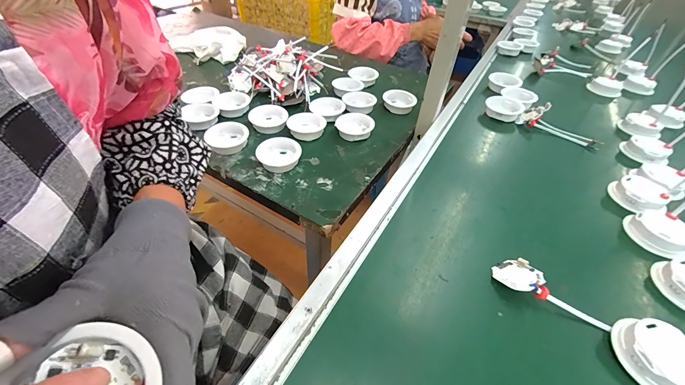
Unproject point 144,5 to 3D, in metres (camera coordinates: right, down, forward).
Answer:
(-0.160, -0.152, 0.243)

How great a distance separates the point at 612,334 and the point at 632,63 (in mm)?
1071

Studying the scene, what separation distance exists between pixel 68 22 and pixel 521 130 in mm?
690

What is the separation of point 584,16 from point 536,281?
192.0cm

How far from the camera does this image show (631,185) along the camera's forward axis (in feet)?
1.552

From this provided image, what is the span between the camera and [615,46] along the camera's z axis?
3.834 feet

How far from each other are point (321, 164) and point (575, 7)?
2.103 m

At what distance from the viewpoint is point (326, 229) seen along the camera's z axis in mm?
430

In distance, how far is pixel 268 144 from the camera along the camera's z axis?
532 mm

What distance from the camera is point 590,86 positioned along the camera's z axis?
0.808 metres

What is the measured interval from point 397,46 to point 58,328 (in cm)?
106.0

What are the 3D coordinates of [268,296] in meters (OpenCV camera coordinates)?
(-0.110, 0.154, 0.445)

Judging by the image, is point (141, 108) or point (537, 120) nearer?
point (141, 108)

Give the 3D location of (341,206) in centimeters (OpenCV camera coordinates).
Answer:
(-0.2, 2.1, 45.4)

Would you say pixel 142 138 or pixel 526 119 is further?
pixel 526 119

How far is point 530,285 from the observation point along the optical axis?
1.069 ft

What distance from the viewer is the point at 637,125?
0.637 m

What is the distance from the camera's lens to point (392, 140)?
591mm

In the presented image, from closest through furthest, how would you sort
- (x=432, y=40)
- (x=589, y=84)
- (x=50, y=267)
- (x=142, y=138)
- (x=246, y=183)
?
1. (x=50, y=267)
2. (x=142, y=138)
3. (x=246, y=183)
4. (x=589, y=84)
5. (x=432, y=40)

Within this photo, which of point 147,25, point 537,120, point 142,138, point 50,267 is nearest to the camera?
point 50,267

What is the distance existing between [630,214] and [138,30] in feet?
2.123

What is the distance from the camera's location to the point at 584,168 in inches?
21.31
